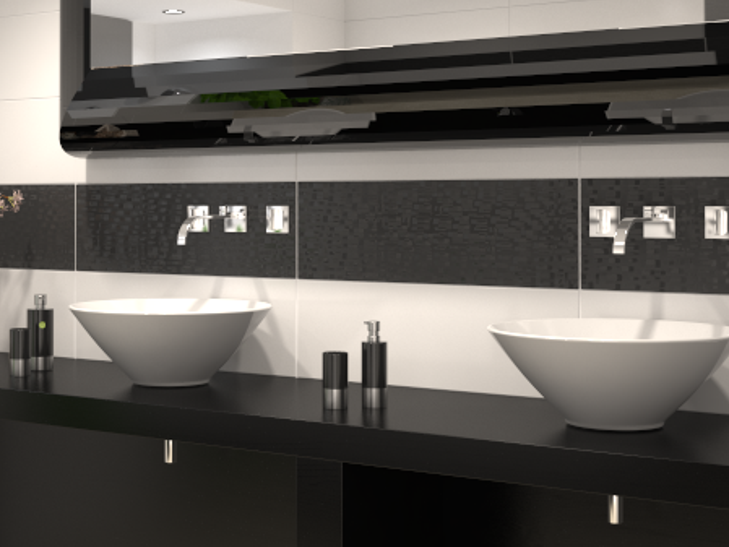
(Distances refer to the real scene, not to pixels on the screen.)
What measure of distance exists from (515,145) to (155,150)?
1.15m

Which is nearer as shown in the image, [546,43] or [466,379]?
[546,43]

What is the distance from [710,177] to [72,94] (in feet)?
6.11

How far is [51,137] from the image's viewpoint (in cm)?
459

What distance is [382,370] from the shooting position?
11.5 feet

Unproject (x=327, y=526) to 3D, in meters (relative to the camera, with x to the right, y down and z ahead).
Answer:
(-0.09, 0.57, 3.29)

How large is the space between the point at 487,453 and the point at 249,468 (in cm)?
109

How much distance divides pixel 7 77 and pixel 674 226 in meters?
2.32

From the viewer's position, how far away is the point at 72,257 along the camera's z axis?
15.0 feet

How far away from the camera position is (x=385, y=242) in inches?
155

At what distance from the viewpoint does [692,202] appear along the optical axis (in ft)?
11.5

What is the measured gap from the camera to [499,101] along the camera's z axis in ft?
11.5

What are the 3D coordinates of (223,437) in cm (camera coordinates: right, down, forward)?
(-34, 39, 344)

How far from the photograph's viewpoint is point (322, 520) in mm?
3300

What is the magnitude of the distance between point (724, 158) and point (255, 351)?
147 cm

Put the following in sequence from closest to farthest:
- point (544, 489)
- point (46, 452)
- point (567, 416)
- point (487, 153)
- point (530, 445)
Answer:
point (530, 445) → point (567, 416) → point (544, 489) → point (487, 153) → point (46, 452)

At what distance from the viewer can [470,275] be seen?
12.5ft

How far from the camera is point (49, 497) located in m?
4.40

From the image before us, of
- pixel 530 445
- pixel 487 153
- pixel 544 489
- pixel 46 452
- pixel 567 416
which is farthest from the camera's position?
pixel 46 452

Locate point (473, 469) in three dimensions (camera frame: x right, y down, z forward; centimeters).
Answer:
(23, 41, 309)

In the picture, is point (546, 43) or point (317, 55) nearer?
point (546, 43)

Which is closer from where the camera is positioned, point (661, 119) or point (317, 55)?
point (661, 119)

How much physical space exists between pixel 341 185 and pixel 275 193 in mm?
229
